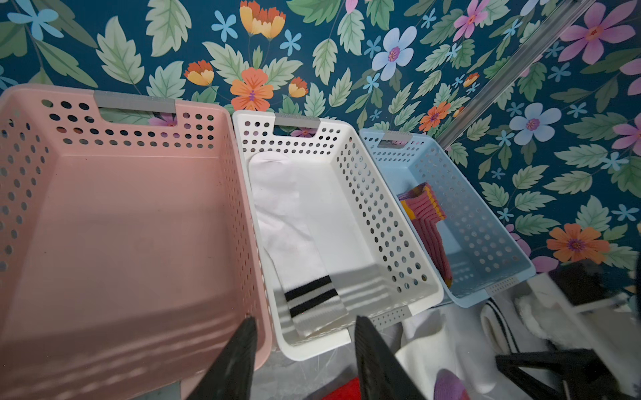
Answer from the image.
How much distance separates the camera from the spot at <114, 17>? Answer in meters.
0.250
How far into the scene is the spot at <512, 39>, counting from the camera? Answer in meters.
0.491
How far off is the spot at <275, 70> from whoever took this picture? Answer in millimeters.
360
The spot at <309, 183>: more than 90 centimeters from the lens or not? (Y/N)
N
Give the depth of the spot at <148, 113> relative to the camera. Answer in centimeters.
28.5
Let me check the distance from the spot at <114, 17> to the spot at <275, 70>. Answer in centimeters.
19.7
